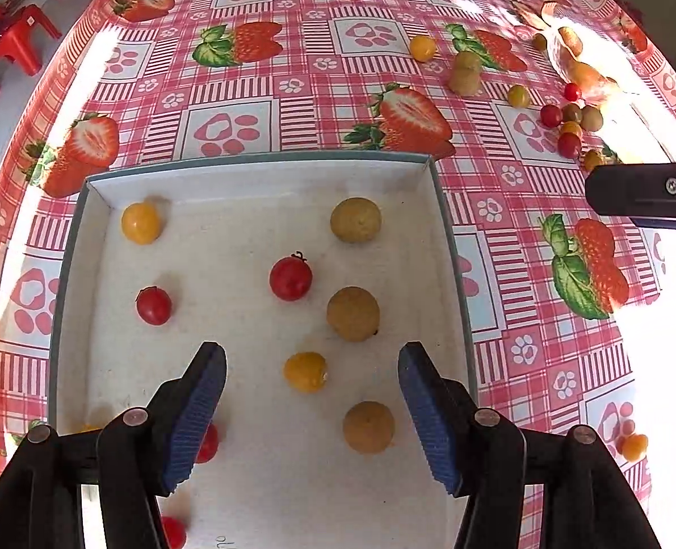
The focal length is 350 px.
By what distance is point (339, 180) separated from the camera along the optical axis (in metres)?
0.199

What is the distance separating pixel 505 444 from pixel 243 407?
0.133 meters

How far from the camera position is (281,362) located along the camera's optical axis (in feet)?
0.569

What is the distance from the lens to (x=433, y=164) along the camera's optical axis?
182 millimetres

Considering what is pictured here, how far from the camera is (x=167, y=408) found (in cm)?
7.7

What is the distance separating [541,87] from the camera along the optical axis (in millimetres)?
274

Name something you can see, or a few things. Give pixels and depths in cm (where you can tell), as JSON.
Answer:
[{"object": "red chair", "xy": [4, 35]}, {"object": "shallow white tray", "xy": [444, 238], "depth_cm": 17.3}, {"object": "single yellow fruit", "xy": [633, 447]}]

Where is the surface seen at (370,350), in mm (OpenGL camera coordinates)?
(17, -39, -179)

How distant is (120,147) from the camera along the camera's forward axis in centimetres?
21.7

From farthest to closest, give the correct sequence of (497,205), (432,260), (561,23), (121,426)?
(561,23) > (497,205) > (432,260) > (121,426)

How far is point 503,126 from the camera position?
9.72 inches

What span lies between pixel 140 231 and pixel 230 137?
94mm

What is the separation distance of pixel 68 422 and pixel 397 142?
10.67 inches

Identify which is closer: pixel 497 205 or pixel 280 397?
pixel 280 397

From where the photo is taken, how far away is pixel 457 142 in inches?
9.27

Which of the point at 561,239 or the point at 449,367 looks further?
the point at 561,239

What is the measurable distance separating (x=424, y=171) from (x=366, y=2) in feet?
0.864

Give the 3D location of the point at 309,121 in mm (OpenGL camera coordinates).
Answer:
(-20, 109, -232)
